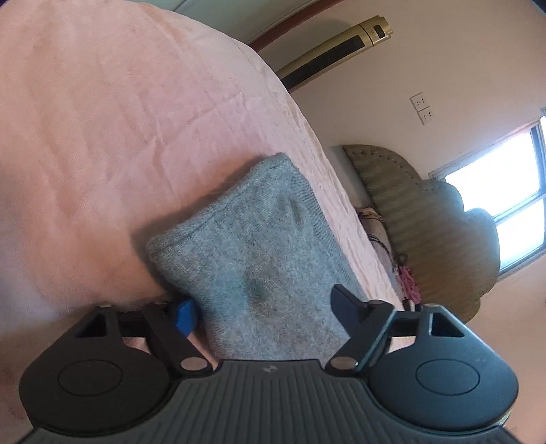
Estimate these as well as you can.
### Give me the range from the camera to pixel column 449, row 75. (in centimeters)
96 cm or so.

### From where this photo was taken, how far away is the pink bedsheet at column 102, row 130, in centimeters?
12 cm, roughly.

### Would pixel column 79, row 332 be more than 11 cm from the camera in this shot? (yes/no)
no

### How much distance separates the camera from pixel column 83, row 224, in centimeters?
It's about 10 cm away.

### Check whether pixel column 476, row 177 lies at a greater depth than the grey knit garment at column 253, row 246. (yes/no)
yes

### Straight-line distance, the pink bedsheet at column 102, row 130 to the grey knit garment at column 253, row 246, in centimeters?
Somewhere around 13 cm.

